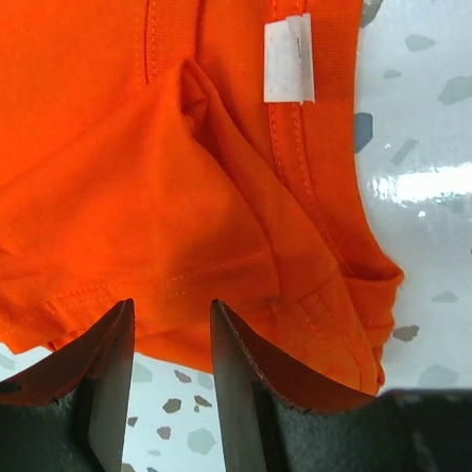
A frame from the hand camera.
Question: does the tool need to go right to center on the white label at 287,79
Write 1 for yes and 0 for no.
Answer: 1

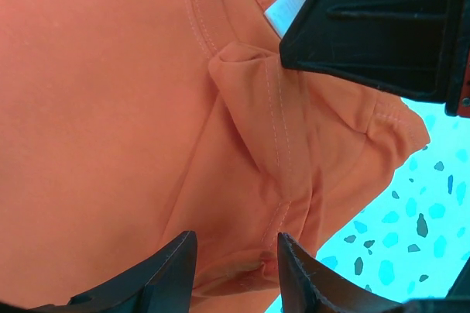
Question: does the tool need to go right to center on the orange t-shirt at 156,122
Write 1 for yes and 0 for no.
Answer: 0

